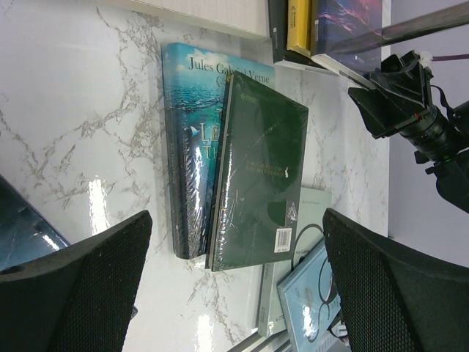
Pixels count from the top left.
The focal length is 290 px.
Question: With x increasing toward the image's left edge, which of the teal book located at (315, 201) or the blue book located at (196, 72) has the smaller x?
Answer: The teal book

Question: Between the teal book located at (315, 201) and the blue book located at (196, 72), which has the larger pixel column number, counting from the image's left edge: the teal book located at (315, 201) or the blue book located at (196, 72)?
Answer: The teal book

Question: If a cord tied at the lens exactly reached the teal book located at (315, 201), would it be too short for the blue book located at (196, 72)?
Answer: No

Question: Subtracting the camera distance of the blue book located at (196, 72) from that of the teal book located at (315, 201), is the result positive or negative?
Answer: Positive

